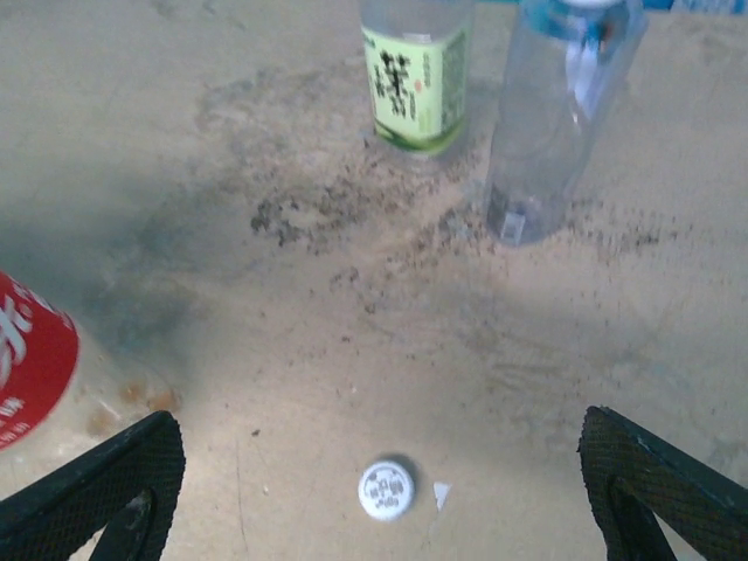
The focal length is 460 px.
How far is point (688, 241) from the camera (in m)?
0.310
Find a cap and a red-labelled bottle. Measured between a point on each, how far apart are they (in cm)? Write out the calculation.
Cap: pixel (386, 490), depth ≈ 24.1 cm
Red-labelled bottle: pixel (30, 361), depth ≈ 16.9 cm
Gap across the image ≈ 15.7 cm
Depth gap = 24.1 − 16.9 = 7.2 cm
Total distance = √(gap across the image² + depth gap²) = √(15.7² + 7.2²) = 17.3 cm
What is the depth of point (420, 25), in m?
0.253
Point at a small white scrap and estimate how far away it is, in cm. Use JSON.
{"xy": [443, 496], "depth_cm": 24.8}
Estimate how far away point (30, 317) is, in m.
0.170
